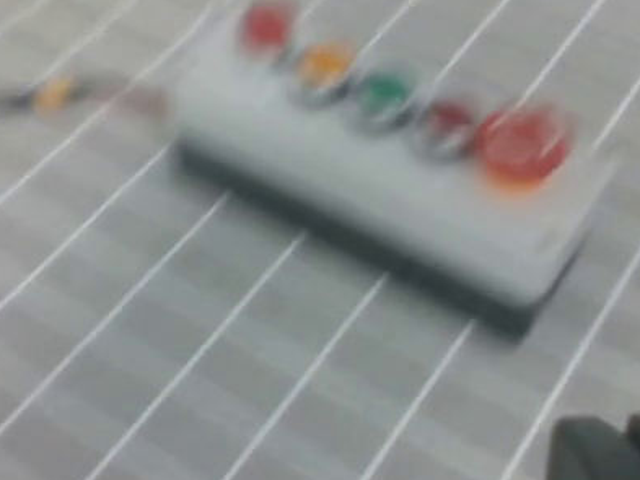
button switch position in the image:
(267, 21)
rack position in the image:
rack not visible
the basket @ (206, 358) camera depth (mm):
can't see any basket
